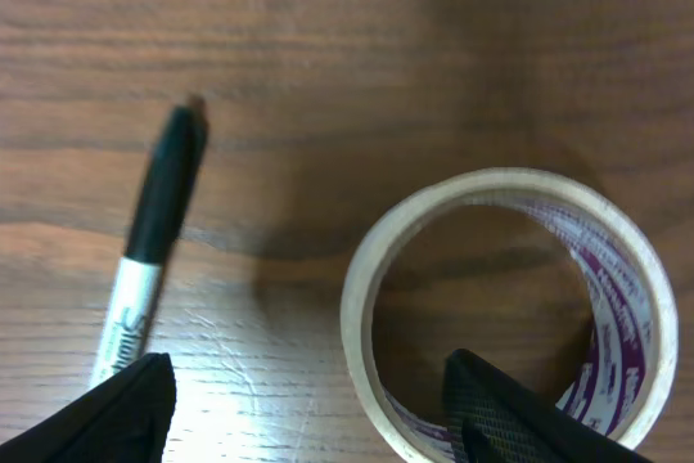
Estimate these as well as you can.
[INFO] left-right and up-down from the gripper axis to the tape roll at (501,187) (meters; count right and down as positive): (0.05, -0.03)
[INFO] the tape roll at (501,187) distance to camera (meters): 0.11
